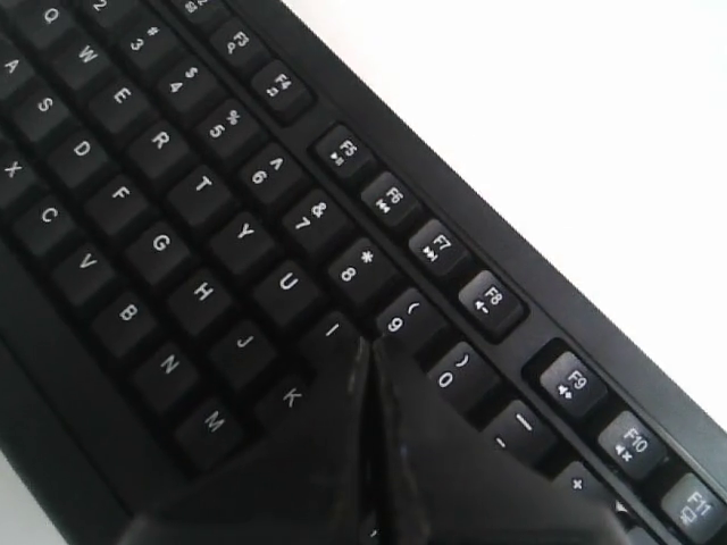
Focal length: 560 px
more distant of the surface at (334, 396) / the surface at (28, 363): the surface at (28, 363)
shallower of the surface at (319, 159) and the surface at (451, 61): the surface at (319, 159)
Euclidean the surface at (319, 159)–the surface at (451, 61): 64 millimeters
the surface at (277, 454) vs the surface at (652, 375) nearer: the surface at (277, 454)
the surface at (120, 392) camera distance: 150 millimeters
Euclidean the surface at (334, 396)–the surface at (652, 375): 96 millimeters
